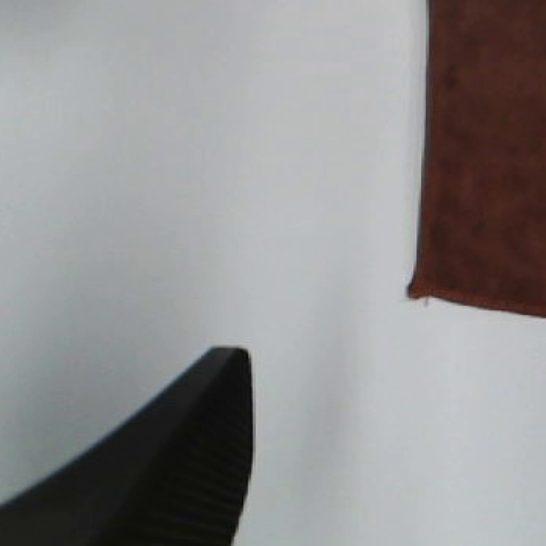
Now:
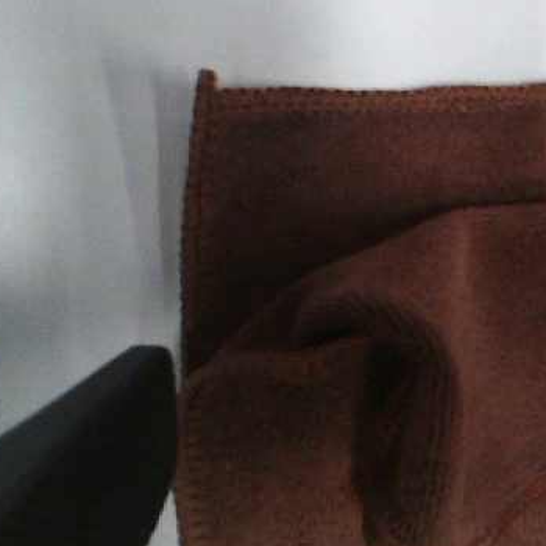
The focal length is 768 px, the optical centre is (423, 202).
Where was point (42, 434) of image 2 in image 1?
on the gripper
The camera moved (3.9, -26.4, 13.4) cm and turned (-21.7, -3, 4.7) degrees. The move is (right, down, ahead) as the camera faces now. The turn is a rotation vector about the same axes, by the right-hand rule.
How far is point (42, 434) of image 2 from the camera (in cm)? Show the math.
In image 1: it moves with the camera, so can't triangulate
Estimated depth ≈ 8.8 cm
